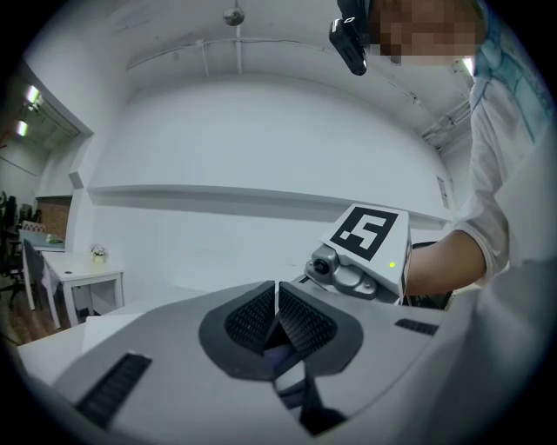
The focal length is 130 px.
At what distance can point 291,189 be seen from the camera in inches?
35.02

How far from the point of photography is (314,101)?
108.4cm

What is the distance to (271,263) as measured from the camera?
930 millimetres

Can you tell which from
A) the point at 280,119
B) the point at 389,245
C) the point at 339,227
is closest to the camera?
the point at 389,245

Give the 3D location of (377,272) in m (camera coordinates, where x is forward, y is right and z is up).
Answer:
(0.083, 0.077, -0.041)

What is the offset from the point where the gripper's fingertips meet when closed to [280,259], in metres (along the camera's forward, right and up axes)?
(0.831, 0.011, -0.237)

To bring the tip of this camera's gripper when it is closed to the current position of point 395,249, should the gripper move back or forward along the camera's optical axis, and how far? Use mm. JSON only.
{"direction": "back", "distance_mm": 28}

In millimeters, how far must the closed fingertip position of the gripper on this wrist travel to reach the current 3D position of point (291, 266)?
891

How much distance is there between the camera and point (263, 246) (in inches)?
36.84

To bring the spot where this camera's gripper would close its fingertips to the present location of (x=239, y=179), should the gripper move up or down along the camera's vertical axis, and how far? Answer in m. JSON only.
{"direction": "up", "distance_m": 0.330}

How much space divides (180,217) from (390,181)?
194.4 cm

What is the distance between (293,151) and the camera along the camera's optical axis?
36.89 inches

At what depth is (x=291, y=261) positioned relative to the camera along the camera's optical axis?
0.950 m

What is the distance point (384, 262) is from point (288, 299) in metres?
0.081

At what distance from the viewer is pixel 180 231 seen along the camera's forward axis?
861 mm

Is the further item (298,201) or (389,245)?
(298,201)

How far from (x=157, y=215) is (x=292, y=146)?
1.229 meters

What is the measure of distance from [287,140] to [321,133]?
347 millimetres

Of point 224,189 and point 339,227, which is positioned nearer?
point 339,227

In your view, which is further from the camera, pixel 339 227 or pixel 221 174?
pixel 221 174

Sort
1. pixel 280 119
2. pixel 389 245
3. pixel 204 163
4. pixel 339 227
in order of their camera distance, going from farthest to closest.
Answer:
pixel 280 119, pixel 204 163, pixel 339 227, pixel 389 245

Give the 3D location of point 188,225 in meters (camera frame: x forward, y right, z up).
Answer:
(0.876, -0.676, -0.040)

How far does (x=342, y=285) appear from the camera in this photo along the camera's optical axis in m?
0.107

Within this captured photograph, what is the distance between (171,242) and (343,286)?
115.7cm

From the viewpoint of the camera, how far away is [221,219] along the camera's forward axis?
916mm

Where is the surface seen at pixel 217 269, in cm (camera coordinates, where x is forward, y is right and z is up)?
(87.3, -44.5, -36.4)
